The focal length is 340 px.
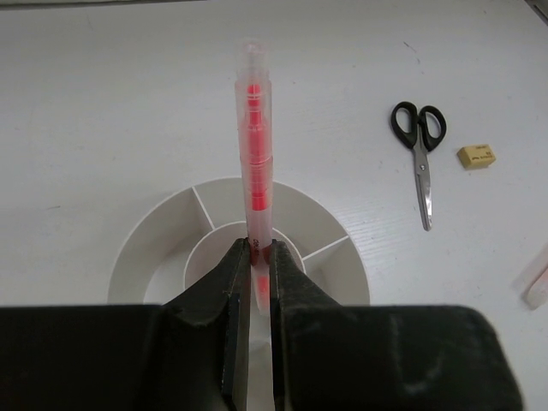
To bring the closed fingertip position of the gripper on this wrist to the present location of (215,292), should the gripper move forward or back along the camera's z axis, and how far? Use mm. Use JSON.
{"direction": "back", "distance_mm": 62}

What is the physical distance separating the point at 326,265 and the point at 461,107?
30.2 centimetres

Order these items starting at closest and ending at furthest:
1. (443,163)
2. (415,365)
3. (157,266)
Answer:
(415,365), (157,266), (443,163)

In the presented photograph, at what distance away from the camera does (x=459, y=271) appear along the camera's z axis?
30.9cm

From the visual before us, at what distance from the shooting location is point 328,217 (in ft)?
0.70

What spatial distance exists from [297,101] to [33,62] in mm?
288

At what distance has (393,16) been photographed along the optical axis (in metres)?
0.47

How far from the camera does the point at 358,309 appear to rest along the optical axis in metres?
0.03

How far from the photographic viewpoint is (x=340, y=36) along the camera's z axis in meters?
0.44

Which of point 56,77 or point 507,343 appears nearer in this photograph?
point 507,343

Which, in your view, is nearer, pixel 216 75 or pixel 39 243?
pixel 39 243

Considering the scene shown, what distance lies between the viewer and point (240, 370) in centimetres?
8.2

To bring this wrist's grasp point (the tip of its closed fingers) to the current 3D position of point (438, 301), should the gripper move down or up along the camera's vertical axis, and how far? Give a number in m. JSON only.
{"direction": "down", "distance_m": 0.065}

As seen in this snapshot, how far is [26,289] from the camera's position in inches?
10.09

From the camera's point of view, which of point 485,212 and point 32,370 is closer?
point 32,370

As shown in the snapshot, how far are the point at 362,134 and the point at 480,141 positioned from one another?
0.14 m

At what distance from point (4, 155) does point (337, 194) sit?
313mm

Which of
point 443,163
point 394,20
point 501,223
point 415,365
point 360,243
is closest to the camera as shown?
point 415,365

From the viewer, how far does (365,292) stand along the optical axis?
0.639 feet

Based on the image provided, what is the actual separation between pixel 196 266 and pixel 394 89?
349 millimetres

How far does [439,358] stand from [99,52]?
447mm

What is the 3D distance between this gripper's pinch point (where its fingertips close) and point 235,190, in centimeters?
7.9

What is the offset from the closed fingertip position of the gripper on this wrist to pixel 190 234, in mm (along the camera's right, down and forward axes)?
(-57, 1, 98)

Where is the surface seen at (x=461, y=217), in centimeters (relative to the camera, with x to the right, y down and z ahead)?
(18.7, 0.8, 33.6)

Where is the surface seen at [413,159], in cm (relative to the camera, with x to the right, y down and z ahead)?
(14.9, -5.5, 36.1)

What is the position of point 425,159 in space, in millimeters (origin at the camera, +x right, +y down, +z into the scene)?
(161, -55, 359)

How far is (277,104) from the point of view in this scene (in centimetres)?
37.2
